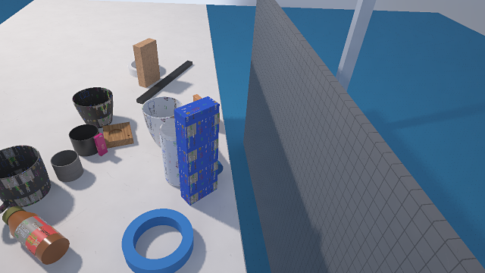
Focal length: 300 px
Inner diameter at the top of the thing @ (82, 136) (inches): 2.1
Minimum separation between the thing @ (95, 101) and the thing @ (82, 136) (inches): 1.2
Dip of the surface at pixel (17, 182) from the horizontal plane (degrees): 89
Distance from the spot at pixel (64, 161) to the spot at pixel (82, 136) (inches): 3.2
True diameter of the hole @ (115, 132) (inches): 1.2
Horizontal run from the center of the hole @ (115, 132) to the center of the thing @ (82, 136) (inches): 2.4
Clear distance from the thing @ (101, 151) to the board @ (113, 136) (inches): 0.3
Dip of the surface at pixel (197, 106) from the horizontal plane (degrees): 0
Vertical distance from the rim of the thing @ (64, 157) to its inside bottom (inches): 1.5
